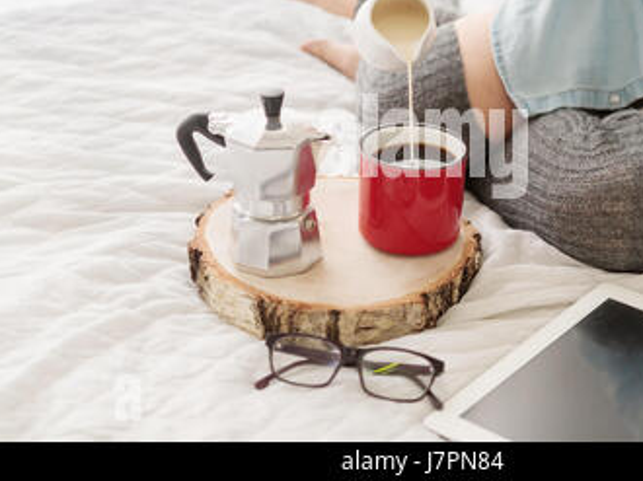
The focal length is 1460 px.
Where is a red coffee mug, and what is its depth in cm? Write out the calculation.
Pixel: (410, 189)
Edge pixels: (410, 254), (412, 127)
Size in pixels = sqrt((412 - 410)^2 + (254 - 127)^2) = 127 px
Actual size: about 10.5 cm
Depth = focal length * actual size / size in pixels = 1460 * 10.5 / 127 = 120.7 cm
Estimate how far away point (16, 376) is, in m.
1.103
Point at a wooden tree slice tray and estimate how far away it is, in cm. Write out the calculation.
Pixel: (338, 279)
Edge pixels: (193, 271), (470, 283)
Size in pixels = sqrt((470 - 193)^2 + (283 - 271)^2) = 277 px
Actual size: about 22.5 cm
Depth = focal length * actual size / size in pixels = 1460 * 22.5 / 277 = 118.6 cm
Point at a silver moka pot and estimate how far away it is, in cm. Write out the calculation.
Pixel: (264, 184)
Edge pixels: (238, 113), (295, 273)
Size in pixels = sqrt((295 - 238)^2 + (273 - 113)^2) = 170 px
Actual size: about 13.6 cm
Depth = focal length * actual size / size in pixels = 1460 * 13.6 / 170 = 116.8 cm
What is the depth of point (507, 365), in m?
1.151
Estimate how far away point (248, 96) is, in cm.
152.0
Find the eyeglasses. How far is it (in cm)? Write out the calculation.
Pixel: (367, 361)
Edge pixels: (269, 355), (439, 374)
Size in pixels = sqrt((439 - 269)^2 + (374 - 355)^2) = 171 px
Actual size: about 13.3 cm
Depth = focal length * actual size / size in pixels = 1460 * 13.3 / 171 = 113.6 cm
